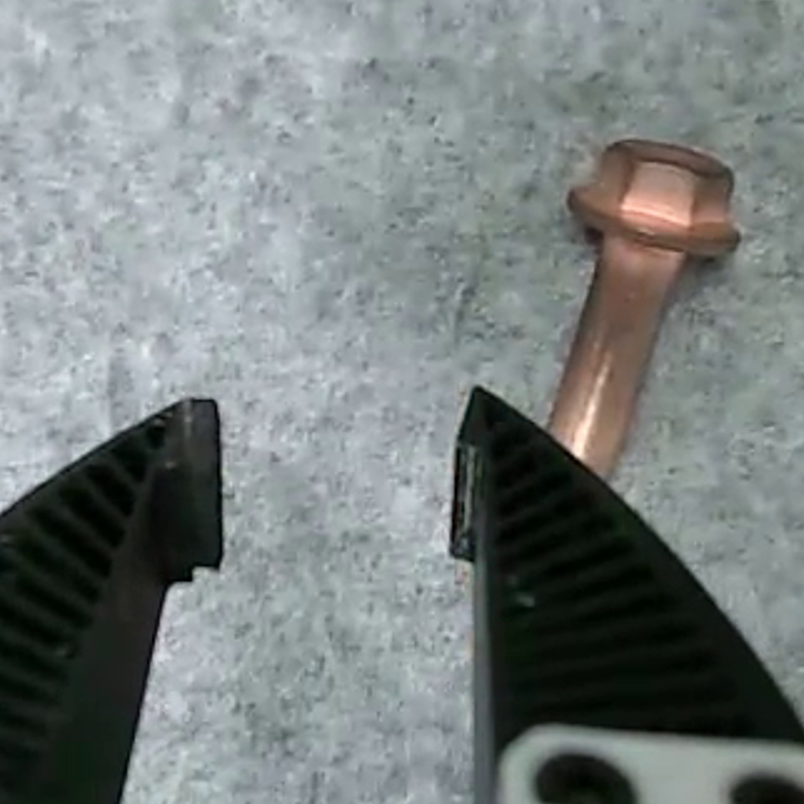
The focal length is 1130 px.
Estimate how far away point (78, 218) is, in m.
0.147
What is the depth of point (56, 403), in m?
0.154
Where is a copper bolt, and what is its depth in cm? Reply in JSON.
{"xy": [657, 198], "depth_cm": 13.2}
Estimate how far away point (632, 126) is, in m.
0.143
